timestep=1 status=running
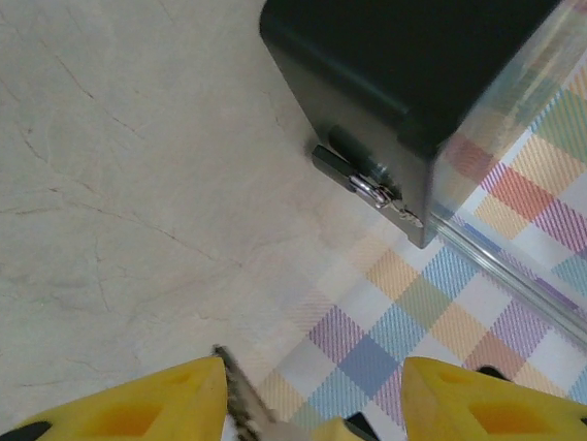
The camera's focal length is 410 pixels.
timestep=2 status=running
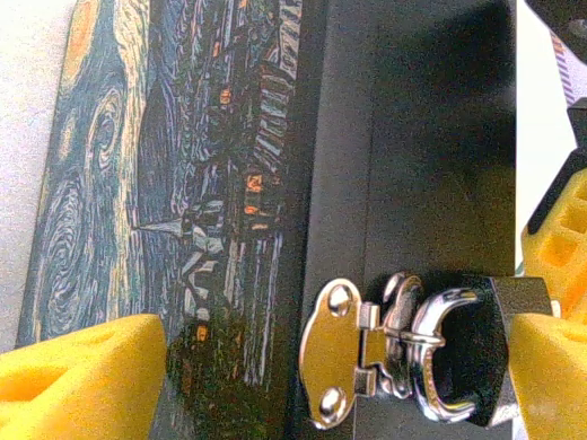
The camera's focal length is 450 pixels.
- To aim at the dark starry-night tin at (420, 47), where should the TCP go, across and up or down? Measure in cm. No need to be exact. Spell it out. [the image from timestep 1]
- right: three centimetres; up: seven centimetres
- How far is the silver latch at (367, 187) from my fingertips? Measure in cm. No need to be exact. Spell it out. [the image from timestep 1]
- sixteen centimetres
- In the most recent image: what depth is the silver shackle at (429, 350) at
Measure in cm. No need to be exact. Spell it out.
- eight centimetres
